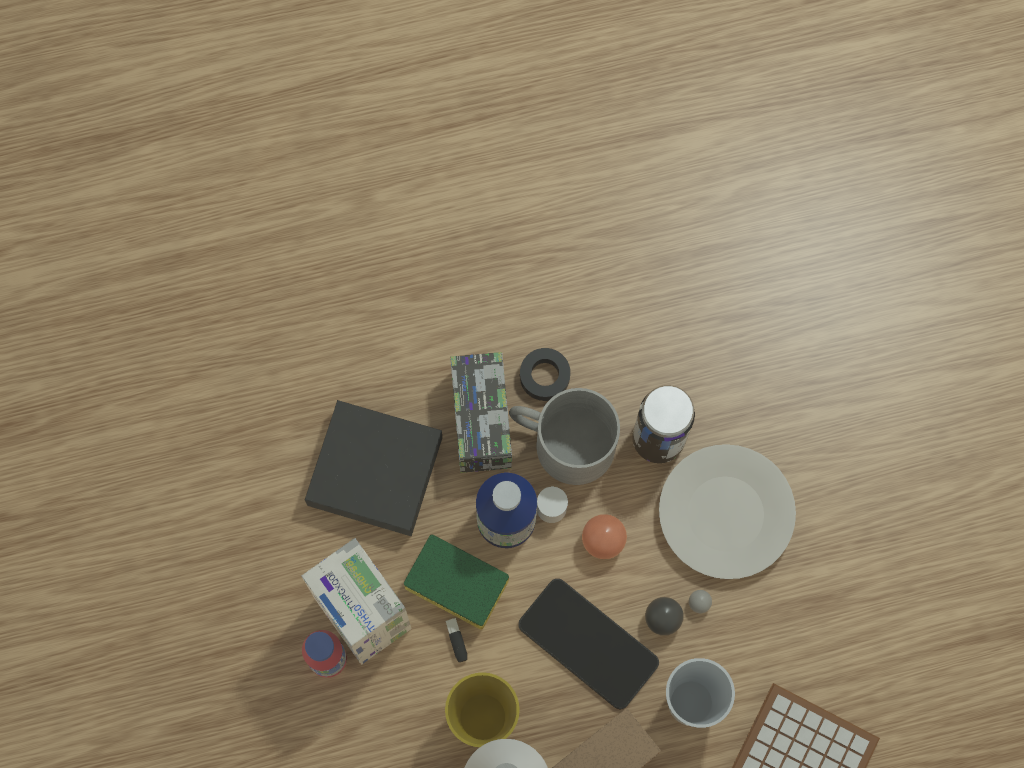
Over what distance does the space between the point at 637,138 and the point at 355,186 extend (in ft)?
1.116

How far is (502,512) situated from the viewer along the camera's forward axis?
7.086ft

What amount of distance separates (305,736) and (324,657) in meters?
0.137

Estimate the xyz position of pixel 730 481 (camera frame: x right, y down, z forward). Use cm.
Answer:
(24.9, 11.1, 228.9)

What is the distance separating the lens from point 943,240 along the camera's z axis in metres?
2.368

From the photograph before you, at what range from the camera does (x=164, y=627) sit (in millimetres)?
2247

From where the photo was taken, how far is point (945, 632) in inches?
88.66

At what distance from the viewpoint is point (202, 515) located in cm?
228.0

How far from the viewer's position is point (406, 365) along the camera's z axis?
2.325m

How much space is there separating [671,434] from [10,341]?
776mm

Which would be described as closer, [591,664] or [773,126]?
[591,664]

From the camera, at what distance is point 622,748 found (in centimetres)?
212.1

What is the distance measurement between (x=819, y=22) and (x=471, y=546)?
76.6 centimetres

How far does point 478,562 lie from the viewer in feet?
7.327

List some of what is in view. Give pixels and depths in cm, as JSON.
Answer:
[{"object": "jar", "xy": [663, 424], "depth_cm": 216.7}]

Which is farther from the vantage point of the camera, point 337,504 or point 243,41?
point 243,41

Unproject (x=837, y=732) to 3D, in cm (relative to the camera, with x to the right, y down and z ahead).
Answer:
(35.7, 38.2, 220.8)
